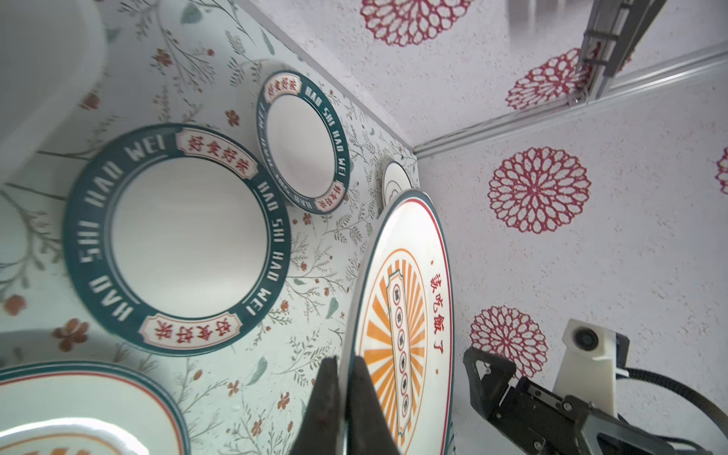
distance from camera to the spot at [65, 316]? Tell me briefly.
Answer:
About 16.0cm.
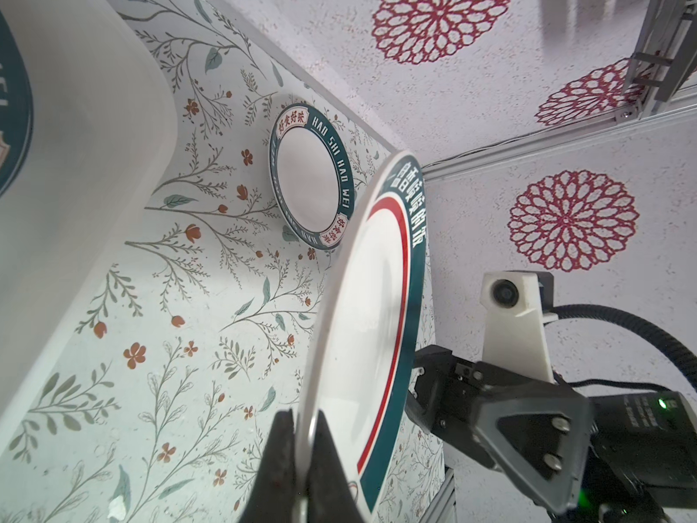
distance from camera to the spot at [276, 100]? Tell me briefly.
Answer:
About 35.8cm.
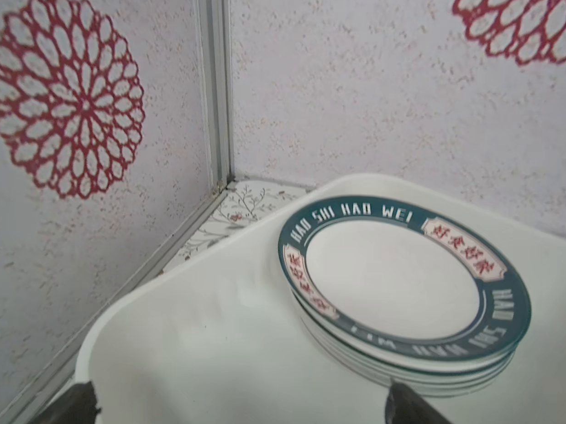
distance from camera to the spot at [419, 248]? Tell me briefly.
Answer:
About 30.6cm.
